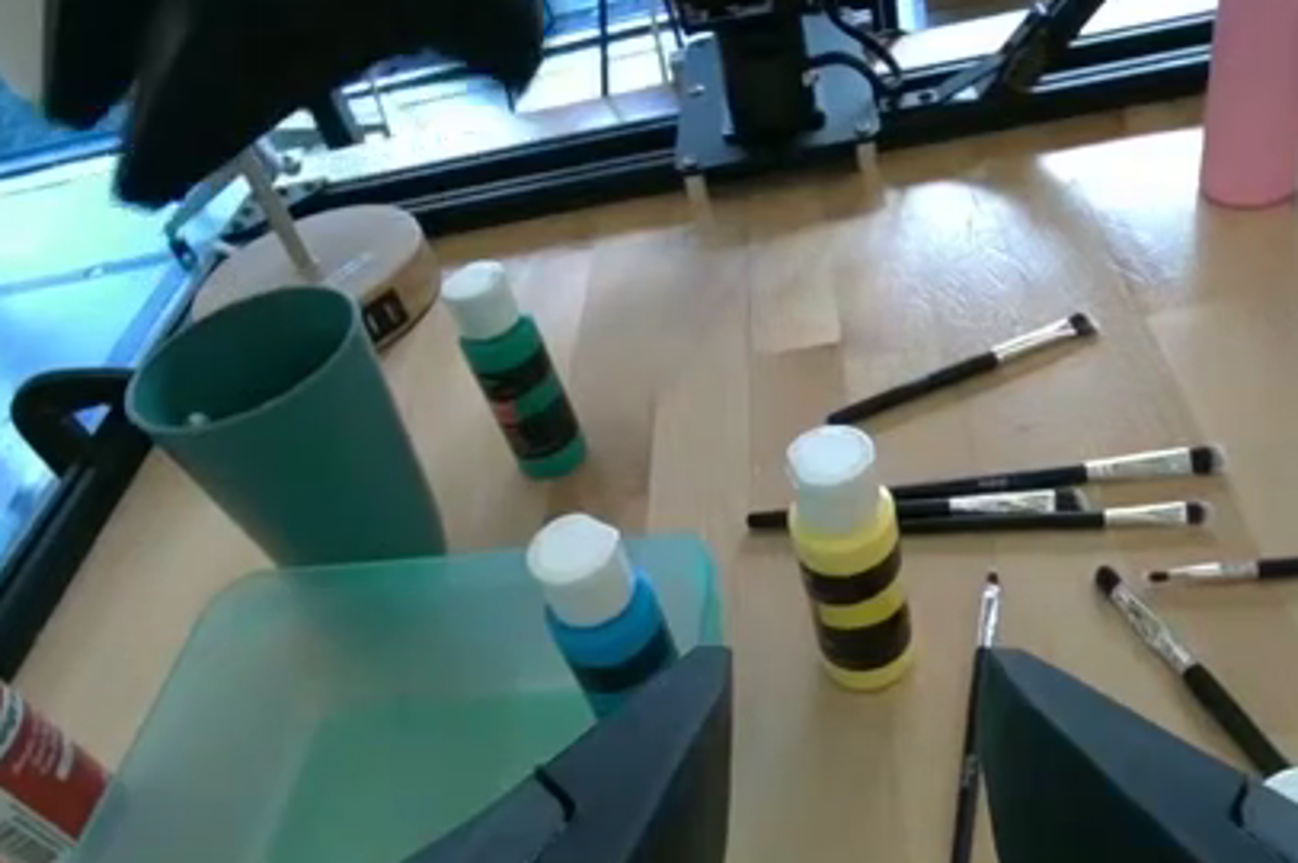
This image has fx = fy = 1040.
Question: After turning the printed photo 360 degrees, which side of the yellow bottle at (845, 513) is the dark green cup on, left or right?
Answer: left

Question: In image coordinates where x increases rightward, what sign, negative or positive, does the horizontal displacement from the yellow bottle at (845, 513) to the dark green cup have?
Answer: negative

